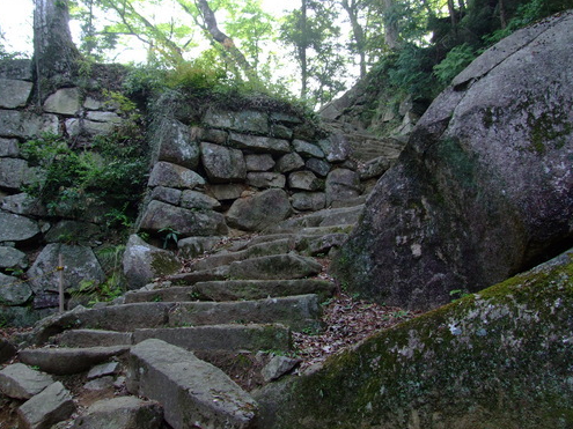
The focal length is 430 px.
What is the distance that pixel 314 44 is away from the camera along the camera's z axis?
16.1 m

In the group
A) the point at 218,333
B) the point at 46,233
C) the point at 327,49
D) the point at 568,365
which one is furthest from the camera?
the point at 327,49

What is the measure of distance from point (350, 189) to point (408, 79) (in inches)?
146

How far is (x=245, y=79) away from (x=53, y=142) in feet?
12.9

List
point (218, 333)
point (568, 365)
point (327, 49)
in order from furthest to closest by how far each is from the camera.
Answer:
1. point (327, 49)
2. point (218, 333)
3. point (568, 365)

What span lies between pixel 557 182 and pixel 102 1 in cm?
1558

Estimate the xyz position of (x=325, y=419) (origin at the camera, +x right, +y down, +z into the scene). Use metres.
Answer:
(0.27, 1.43, 2.99)

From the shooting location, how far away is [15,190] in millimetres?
7566

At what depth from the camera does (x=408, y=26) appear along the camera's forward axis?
1001cm

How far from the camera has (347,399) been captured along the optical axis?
9.77ft

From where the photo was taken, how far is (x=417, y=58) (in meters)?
10.1

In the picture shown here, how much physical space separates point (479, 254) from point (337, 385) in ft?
5.77

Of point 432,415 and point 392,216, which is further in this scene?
point 392,216

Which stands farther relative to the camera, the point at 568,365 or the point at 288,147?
the point at 288,147

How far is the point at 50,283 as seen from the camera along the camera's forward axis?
6.81 meters

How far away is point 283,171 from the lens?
808cm

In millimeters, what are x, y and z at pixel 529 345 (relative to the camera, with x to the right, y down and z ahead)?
(1469, 794, 2671)

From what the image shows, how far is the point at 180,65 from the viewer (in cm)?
794

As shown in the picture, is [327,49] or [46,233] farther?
[327,49]

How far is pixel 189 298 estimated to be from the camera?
497 centimetres

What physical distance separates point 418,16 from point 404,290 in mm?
8372

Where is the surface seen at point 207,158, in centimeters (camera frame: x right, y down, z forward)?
(-139, -97, 746)

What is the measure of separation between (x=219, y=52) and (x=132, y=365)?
21.1 ft
